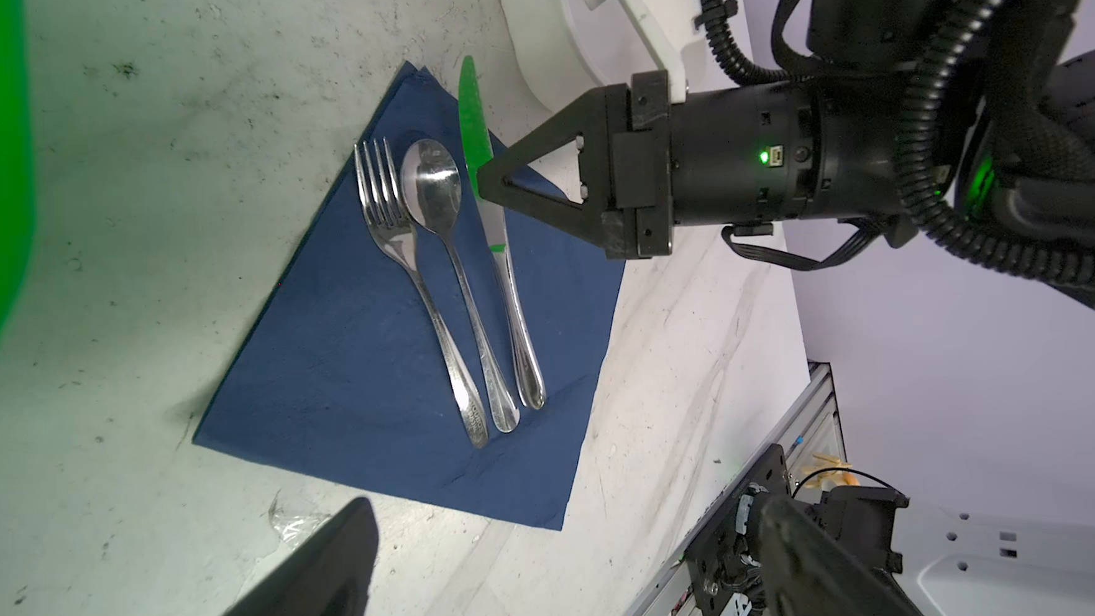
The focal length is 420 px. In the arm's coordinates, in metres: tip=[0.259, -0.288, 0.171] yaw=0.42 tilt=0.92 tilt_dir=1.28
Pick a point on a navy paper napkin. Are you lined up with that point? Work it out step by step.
Navy paper napkin: at (334, 403)
Going straight down, the gripper lands at: (365, 441)
Gap right in the image ≈ -0.015 m
Gap up in the image ≈ 0.018 m
Image right, in the arm's axes = (cos(yaw), sin(yaw)) = (cos(0.42), sin(0.42)) = (0.913, 0.408)
Image up, in the arm's axes = (-sin(yaw), cos(yaw)) = (-0.408, 0.913)
Move = gap right · image right + gap up · image up = -0.015 · (0.913, 0.408) + 0.018 · (-0.408, 0.913) = (-0.021, 0.010) m
New position = tip + move = (0.259, -0.288) + (-0.021, 0.010) = (0.238, -0.278) m
Length of the move = √((-0.021)² + 0.010²) = 0.023 m
Lined up (within 0.02 m)? 0.023 ≥ 0.02, so no
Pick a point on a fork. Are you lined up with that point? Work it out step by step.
Fork: at (388, 219)
Going straight down, the gripper lands at: (365, 441)
Gap right in the image ≈ 0.001 m
Gap up in the image ≈ 0.105 m
Image right, in the arm's axes = (cos(yaw), sin(yaw)) = (cos(0.42), sin(0.42)) = (0.913, 0.408)
Image up, in the arm's axes = (-sin(yaw), cos(yaw)) = (-0.408, 0.913)
Move = gap right · image right + gap up · image up = 0.001 · (0.913, 0.408) + 0.105 · (-0.408, 0.913) = (-0.042, 0.096) m
New position = tip + move = (0.259, -0.288) + (-0.042, 0.096) = (0.217, -0.192) m
Length of the move = √((-0.042)² + 0.096²) = 0.105 m
Lined up (within 0.02 m)? 0.105 ≥ 0.02, so no
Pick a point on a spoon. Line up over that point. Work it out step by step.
Spoon: at (429, 174)
Going straight down, the gripper lands at: (365, 441)
Gap right in the image ≈ 0.017 m
Gap up in the image ≈ 0.129 m
Image right, in the arm's axes = (cos(yaw), sin(yaw)) = (cos(0.42), sin(0.42)) = (0.913, 0.408)
Image up, in the arm's axes = (-sin(yaw), cos(yaw)) = (-0.408, 0.913)
Move = gap right · image right + gap up · image up = 0.017 · (0.913, 0.408) + 0.129 · (-0.408, 0.913) = (-0.037, 0.125) m
New position = tip + move = (0.259, -0.288) + (-0.037, 0.125) = (0.222, -0.163) m
Length of the move = √((-0.037)² + 0.125²) = 0.130 m
Lined up before the move (within 0.02 m)? 0.130 ≥ 0.02, so no
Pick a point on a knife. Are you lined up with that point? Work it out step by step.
Knife: at (475, 136)
Going straight down, the gripper lands at: (365, 441)
Gap right in the image ≈ 0.034 m
Gap up in the image ≈ 0.150 m
Image right, in the arm's axes = (cos(yaw), sin(yaw)) = (cos(0.42), sin(0.42)) = (0.913, 0.408)
Image up, in the arm's axes = (-sin(yaw), cos(yaw)) = (-0.408, 0.913)
Move = gap right · image right + gap up · image up = 0.034 · (0.913, 0.408) + 0.150 · (-0.408, 0.913) = (-0.030, 0.151) m
New position = tip + move = (0.259, -0.288) + (-0.030, 0.151) = (0.229, -0.137) m
Length of the move = √((-0.030)² + 0.151²) = 0.154 m
Lined up (within 0.02 m)? 0.154 ≥ 0.02, so no
